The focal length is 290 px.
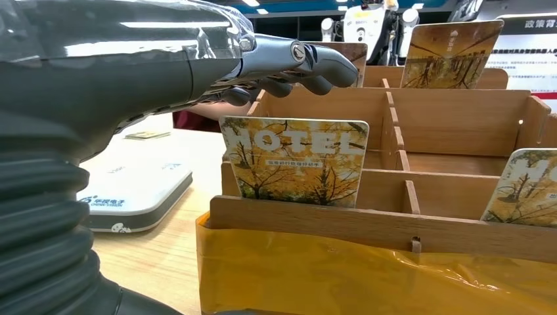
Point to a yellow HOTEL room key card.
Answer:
[295,161]

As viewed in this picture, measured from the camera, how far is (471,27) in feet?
0.528

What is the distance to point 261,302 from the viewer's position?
125 mm
